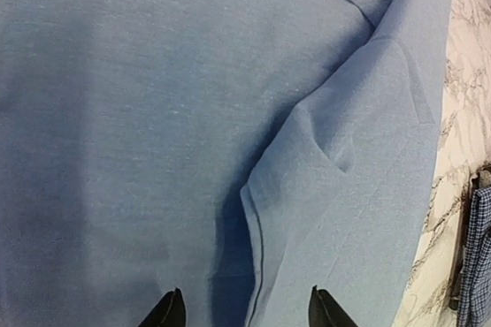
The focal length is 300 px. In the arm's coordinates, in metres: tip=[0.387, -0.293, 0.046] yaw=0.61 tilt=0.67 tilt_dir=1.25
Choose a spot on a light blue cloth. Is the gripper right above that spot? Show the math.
Light blue cloth: at (134, 65)
Where the gripper would land: (207, 272)
Gap right in the image ≈ -0.028 m
Gap up in the image ≈ 0.083 m
Image right, in the arm's axes = (cos(yaw), sin(yaw)) = (cos(0.61), sin(0.61)) = (0.820, 0.573)
Image up, in the arm's axes = (-sin(yaw), cos(yaw)) = (-0.573, 0.820)
Move = gap right × image right + gap up × image up = -0.028 × (0.820, 0.573) + 0.083 × (-0.573, 0.820) = (-0.071, 0.052) m
New position = tip + move = (0.387, -0.293) + (-0.071, 0.052) = (0.316, -0.241) m
Distance to move = √((-0.071)² + 0.052²) = 0.088 m
Lined up (within 0.02 m)? 0.088 ≥ 0.02, so no
